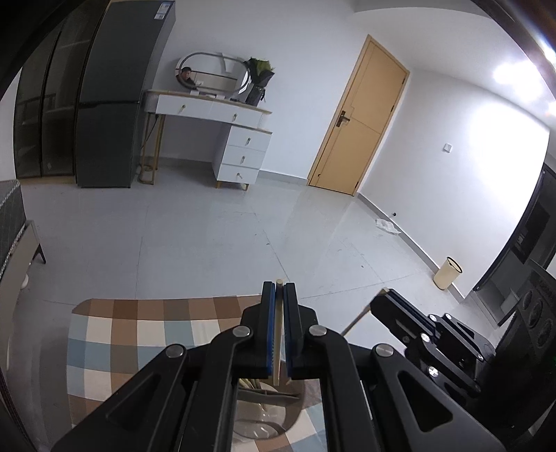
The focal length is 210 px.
How much distance separates the camera from the cream bin at column 447, row 273? Measure in meters. Roughly is fine. Answer: 1.6
In this picture, how far from the camera is point column 424, row 122? Measure in meters. Roughly is fine. Answer: 1.9
Could you figure out which of point column 110, row 206 and the checkered tablecloth at column 132, row 333 is farther away? Answer: point column 110, row 206
Range to point column 224, row 274? Measure in meters. Roughly is fine. Answer: 1.0
Tell me the distance from the viewpoint to point column 442, row 128. Measure in meters. Roughly is fine. Answer: 1.7
What's the depth to point column 372, row 74? Measure in meters. Roughly is fine. Answer: 1.8
Could you tell me how far apart point column 224, row 274 and the checkered tablecloth at column 132, row 333 really are? Measure in meters. Roughly is fine. Answer: 0.7
i need the depth for point column 322, row 132
Measure in meters. Roughly is fine. Answer: 2.2
